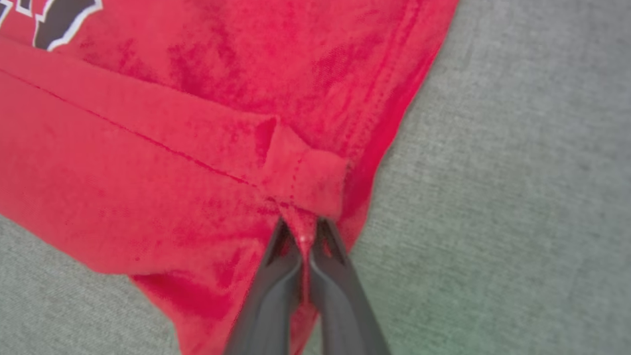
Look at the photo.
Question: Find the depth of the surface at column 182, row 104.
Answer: 4.7 inches.

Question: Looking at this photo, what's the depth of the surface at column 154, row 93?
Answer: 4.8 inches.

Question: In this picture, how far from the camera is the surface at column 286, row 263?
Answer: 3.1 inches.

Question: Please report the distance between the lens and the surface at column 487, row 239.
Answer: 4.1 inches.

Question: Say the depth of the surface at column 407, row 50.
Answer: 4.6 inches.

